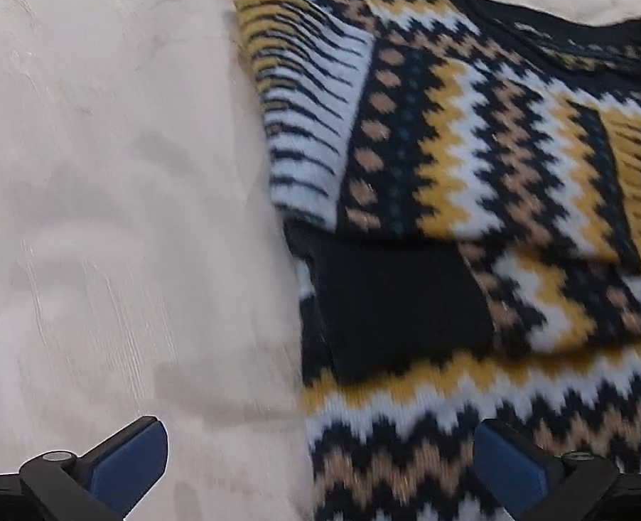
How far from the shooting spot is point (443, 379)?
18.3 cm

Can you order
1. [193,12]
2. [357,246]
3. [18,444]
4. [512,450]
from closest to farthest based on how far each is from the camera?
1. [512,450]
2. [18,444]
3. [357,246]
4. [193,12]

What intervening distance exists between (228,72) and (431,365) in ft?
0.555

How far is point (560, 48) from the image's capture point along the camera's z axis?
310 millimetres

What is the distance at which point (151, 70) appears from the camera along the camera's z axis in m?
0.244

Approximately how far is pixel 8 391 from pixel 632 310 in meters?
0.261

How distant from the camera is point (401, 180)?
0.732 ft

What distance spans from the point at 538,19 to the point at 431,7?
86 mm

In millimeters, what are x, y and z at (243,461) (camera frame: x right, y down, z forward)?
(-26, 68, 168)

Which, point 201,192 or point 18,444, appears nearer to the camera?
point 18,444

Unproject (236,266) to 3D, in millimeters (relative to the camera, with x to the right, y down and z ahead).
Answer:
(-32, 2, 202)

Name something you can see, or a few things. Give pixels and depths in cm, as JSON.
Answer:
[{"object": "knitted sweater", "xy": [540, 227], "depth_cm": 21.7}, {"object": "cream bedspread", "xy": [7, 150], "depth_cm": 21.5}]

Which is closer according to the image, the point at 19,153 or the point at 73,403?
the point at 73,403

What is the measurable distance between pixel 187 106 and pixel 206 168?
38 mm

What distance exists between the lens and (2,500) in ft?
0.248

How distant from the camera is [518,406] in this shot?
0.183 m

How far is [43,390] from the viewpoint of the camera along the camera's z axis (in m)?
0.170

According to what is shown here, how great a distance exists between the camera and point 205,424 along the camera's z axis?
172mm
